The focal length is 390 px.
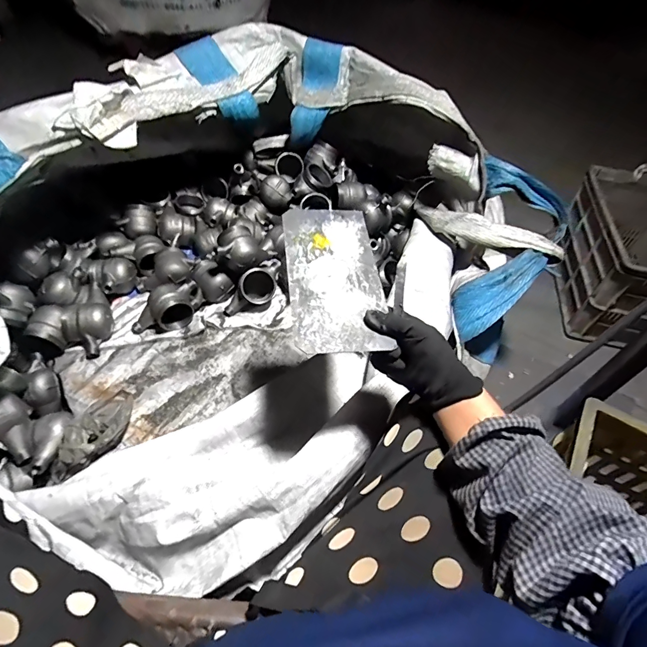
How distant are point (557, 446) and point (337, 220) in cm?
51.9

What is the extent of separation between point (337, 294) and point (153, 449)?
34.3 centimetres

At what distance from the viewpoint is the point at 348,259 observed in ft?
1.73

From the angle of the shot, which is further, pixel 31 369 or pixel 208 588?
pixel 31 369

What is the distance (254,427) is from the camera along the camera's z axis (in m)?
0.61

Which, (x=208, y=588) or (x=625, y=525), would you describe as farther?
(x=208, y=588)

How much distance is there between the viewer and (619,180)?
115.0cm

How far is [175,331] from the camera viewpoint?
0.86 m

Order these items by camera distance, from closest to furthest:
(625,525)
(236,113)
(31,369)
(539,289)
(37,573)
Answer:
(625,525)
(37,573)
(31,369)
(236,113)
(539,289)

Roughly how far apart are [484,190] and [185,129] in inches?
30.20

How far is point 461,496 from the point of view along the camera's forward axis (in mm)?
372

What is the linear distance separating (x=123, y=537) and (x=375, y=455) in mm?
354

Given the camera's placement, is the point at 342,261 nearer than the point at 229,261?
Yes

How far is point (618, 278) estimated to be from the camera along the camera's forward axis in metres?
0.92

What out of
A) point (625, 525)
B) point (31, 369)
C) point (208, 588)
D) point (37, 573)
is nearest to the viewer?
point (625, 525)

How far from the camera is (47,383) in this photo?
79.7 centimetres

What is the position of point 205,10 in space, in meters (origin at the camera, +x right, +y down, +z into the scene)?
(-0.611, -1.628, 2.042)

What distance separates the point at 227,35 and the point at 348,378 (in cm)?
83.6

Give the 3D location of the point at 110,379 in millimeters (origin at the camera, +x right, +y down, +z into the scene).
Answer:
(-432, 114, 796)

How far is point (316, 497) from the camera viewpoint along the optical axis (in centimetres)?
51.9

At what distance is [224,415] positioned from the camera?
60.2 cm

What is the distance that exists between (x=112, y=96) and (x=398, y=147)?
0.75 metres

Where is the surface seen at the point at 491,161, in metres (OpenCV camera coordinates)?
(0.325, -0.313, 0.760)
